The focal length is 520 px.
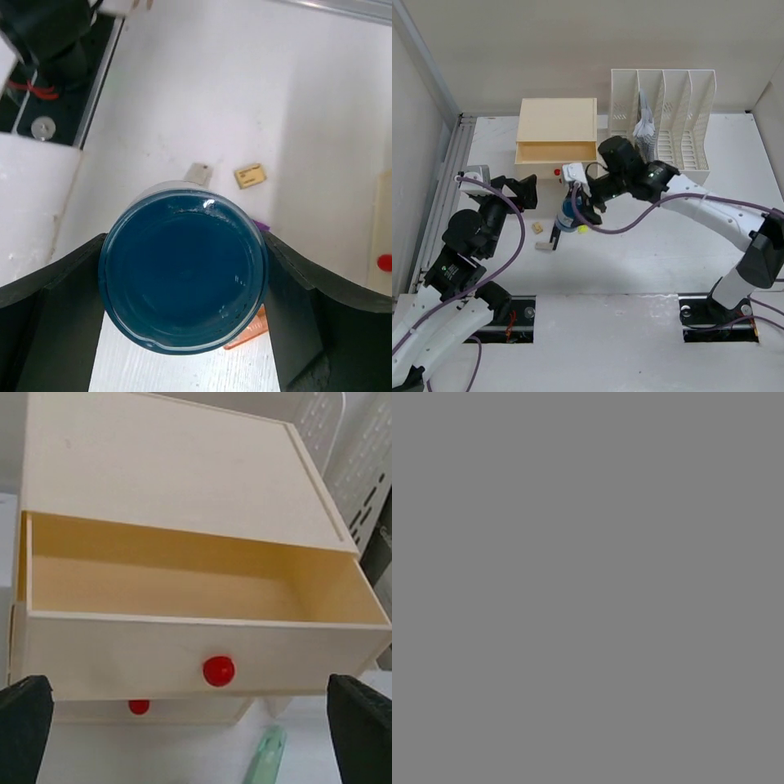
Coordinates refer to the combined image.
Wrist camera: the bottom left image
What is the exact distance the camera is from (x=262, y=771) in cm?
48.6

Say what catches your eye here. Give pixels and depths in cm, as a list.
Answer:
- green highlighter (264, 763): 49.4 cm
- open drawer (175, 576): 39.2 cm

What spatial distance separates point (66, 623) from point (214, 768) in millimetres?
286

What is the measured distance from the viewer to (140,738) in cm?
48.3

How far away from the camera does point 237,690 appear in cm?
33.5

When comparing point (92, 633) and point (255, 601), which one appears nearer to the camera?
point (92, 633)

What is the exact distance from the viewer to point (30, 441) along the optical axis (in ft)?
1.12

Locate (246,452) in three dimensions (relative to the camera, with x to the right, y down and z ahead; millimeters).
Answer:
(40, -106, 419)

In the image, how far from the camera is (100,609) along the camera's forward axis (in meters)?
0.35

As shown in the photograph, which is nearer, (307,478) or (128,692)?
(128,692)

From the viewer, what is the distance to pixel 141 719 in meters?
0.49

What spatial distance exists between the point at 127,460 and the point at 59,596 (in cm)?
10.3

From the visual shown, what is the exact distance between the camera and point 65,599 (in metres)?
0.35

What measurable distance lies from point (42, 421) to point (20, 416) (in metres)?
0.30

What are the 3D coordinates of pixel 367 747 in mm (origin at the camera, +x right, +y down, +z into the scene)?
(37, 34, 108)

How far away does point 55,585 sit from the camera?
0.35 meters

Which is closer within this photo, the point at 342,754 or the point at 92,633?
the point at 342,754

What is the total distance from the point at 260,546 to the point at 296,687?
0.322ft
